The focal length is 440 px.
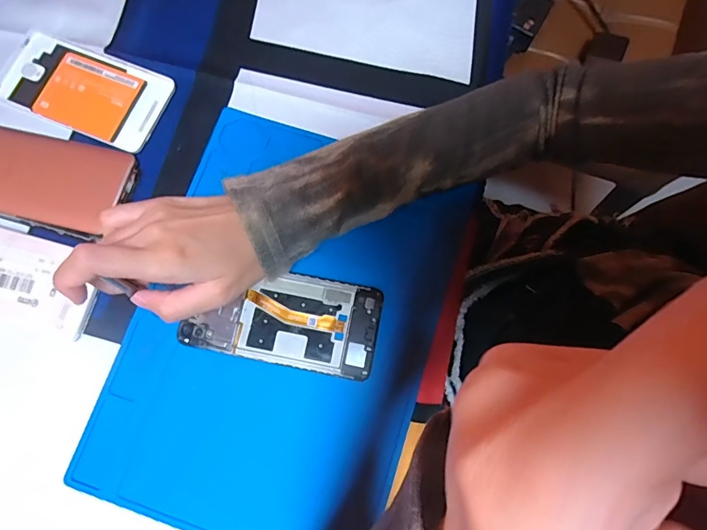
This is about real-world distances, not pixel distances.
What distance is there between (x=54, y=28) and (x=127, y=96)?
0.357ft

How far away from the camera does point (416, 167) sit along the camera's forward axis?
31.5 cm

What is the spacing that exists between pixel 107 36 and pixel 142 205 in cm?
23.0

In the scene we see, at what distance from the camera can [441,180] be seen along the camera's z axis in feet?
1.08

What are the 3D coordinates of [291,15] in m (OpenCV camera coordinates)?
(-0.057, -0.230, 0.401)

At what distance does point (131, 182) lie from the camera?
14.45 inches

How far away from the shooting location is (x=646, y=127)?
0.900 ft

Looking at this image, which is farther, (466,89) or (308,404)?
(466,89)

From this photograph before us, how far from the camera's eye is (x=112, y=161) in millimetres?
369

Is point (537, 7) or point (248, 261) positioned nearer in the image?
point (248, 261)

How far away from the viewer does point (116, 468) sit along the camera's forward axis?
32.2cm

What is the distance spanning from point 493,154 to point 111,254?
26.4 cm

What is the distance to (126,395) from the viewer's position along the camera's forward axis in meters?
0.33

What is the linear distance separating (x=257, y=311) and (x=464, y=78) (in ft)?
0.89

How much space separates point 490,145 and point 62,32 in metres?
0.40

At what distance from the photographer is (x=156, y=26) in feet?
1.32

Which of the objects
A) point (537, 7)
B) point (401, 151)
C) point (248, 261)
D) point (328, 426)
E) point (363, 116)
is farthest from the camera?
point (537, 7)

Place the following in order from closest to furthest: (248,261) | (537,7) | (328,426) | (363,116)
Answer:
(248,261) → (328,426) → (363,116) → (537,7)

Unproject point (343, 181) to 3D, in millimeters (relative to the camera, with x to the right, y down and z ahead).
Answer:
(-7, -58, 302)

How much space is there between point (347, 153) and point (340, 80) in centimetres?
11.8

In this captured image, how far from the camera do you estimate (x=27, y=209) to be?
361mm

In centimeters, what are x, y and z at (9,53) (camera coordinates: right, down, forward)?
(-31.4, -19.3, 39.7)

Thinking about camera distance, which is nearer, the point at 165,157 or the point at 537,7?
the point at 165,157
